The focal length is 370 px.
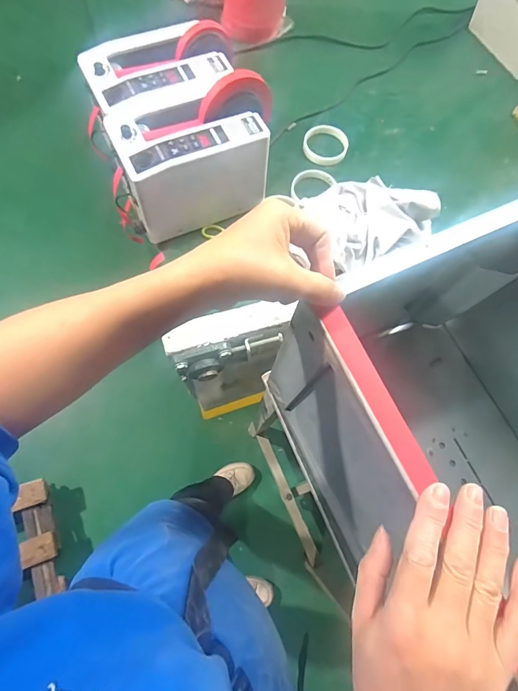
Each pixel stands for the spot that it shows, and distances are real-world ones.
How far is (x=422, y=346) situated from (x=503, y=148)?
47.6cm

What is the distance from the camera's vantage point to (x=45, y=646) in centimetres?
19.9

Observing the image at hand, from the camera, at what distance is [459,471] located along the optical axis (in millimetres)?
538

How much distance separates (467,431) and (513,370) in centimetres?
10.9

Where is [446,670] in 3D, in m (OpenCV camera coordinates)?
(0.096, 0.167, 0.190)

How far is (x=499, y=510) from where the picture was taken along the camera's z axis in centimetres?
21.8

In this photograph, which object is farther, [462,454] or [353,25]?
[353,25]

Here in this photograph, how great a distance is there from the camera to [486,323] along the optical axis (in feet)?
1.77

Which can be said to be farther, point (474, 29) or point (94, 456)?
point (94, 456)

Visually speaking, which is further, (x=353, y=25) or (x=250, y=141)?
(x=353, y=25)

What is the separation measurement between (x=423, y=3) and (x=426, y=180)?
49.7 cm

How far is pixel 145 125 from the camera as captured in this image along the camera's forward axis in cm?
55.2

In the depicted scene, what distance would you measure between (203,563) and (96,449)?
3.192 ft

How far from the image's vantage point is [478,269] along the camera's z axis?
0.39 meters

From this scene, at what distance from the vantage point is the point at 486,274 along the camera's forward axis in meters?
0.40

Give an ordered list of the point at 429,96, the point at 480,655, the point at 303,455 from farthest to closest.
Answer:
the point at 429,96 → the point at 303,455 → the point at 480,655

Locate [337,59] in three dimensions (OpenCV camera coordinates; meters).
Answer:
(0.181, -0.655, 0.849)

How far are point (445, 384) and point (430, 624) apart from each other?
0.43m

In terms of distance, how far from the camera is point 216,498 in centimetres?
114.4

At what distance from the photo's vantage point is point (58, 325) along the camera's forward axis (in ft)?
0.75

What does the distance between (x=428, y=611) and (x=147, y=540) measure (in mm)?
318

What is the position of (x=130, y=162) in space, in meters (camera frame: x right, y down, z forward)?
(-0.175, -0.250, 0.507)

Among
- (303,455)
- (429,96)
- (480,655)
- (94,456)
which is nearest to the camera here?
(480,655)
